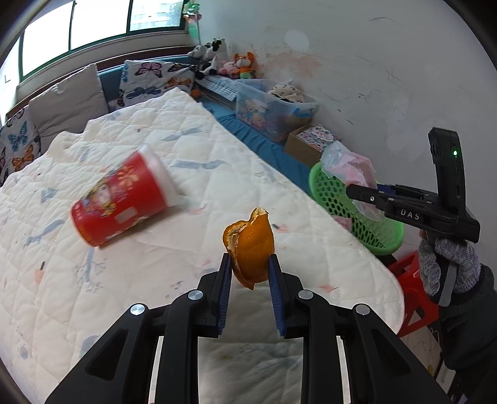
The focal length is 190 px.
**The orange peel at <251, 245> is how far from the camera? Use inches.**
~4.6 inches

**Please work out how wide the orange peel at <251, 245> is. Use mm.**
~30 millimetres

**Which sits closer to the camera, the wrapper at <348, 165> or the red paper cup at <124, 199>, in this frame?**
The red paper cup

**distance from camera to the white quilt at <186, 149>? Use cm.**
~31.7 centimetres

